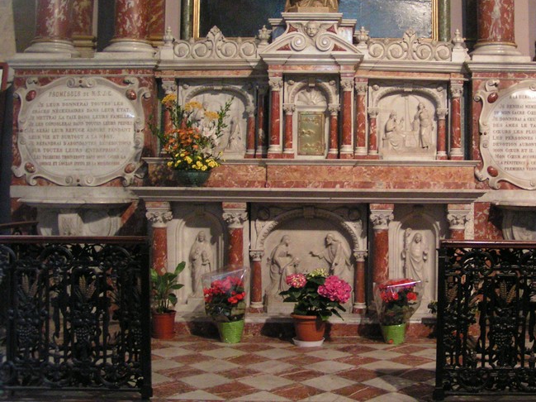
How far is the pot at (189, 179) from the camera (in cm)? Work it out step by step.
Edges: (173, 177), (208, 179)
Physical size ≈ 24.7 cm
Apparent size = √((208 − 173)² + (179 − 177)²) = 35 px
Focal length ≈ 720 px
Distance = focal length × physical size / apparent size = 720 × 24.7 / 35 = 508.1 cm
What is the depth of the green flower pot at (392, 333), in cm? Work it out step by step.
Edges: (381, 329), (406, 329)
Physical size ≈ 16.4 cm
Apparent size = 406 − 381 = 25 px
Distance = focal length × physical size / apparent size = 720 × 16.4 / 25 = 472.3 cm
